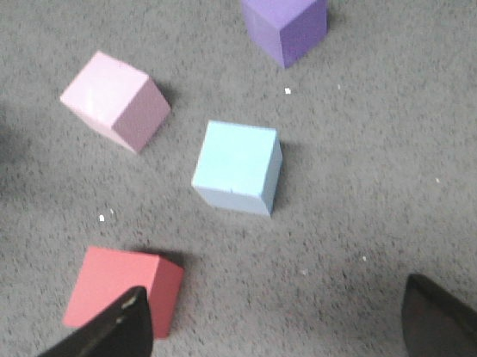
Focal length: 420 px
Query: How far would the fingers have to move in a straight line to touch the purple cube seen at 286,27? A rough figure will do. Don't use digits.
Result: Thirty-three centimetres.
